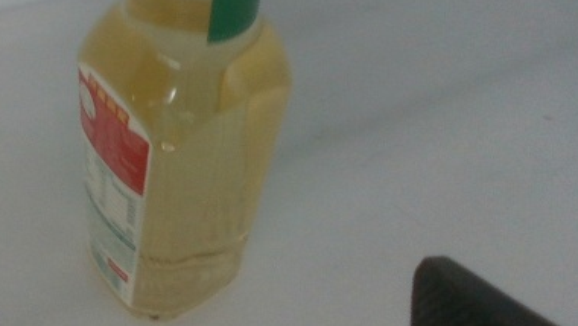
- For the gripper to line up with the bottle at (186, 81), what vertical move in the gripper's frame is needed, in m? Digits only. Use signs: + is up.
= +0.011
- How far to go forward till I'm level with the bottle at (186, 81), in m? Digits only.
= 0.099
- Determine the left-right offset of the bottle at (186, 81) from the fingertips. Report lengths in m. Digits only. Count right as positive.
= -0.004
